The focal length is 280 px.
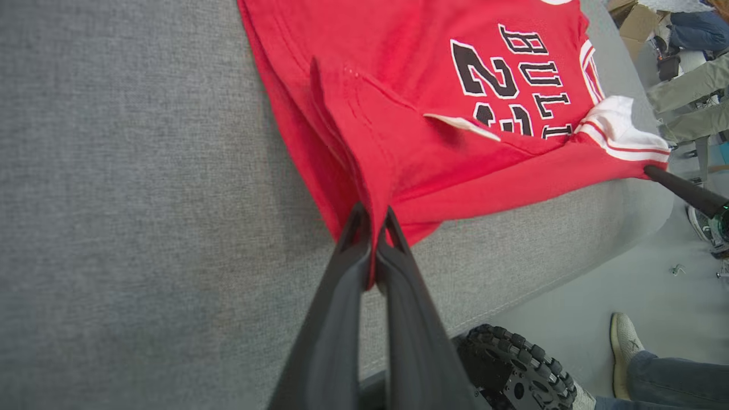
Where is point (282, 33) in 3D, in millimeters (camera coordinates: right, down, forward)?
(-43, -87, 146)

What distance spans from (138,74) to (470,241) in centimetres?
20.6

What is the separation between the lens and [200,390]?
0.12m

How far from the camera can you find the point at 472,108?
0.20 metres

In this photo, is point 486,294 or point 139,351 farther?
point 486,294

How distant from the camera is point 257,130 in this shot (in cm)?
13.5

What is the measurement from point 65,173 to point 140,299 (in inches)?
2.22

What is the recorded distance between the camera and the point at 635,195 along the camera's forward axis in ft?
1.12

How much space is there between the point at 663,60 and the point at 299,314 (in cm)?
282.0

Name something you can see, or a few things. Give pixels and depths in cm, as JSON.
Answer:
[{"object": "wheel", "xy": [512, 370], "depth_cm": 42.3}]

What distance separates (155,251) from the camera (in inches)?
4.37

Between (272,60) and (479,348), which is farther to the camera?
(479,348)

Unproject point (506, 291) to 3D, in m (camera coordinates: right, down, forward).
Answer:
(0.114, 0.075, 0.216)

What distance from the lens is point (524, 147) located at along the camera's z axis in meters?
0.22

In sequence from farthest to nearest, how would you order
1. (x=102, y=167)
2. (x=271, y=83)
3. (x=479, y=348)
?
(x=479, y=348)
(x=271, y=83)
(x=102, y=167)

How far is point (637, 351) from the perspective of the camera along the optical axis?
2.263ft

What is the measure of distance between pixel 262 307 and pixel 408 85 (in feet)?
0.52

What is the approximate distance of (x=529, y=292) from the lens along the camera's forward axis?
9.16 inches
